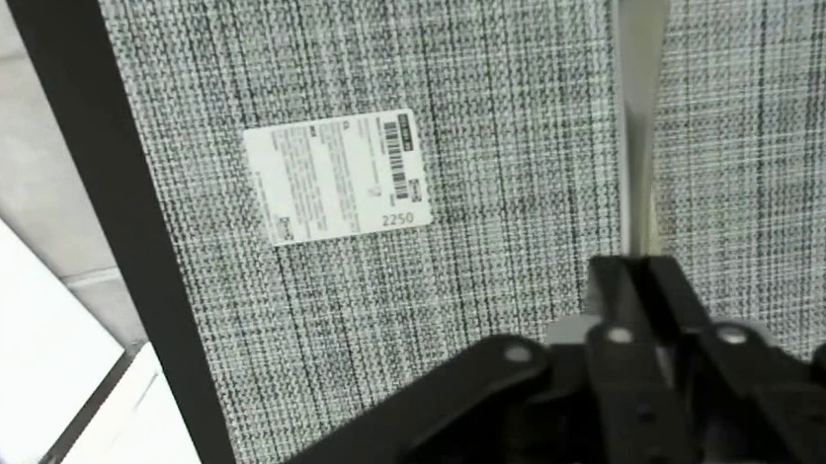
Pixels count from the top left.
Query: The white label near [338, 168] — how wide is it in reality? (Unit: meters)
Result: The physical width of the white label near [338, 168] comes out to 0.061 meters.
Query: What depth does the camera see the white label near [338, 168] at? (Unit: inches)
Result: The white label near [338, 168] has a depth from the camera of 10.4 inches.
